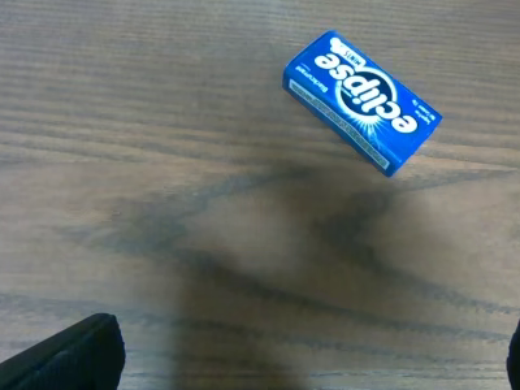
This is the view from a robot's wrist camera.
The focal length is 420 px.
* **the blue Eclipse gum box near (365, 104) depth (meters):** 0.21
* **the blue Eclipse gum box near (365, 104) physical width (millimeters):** 39
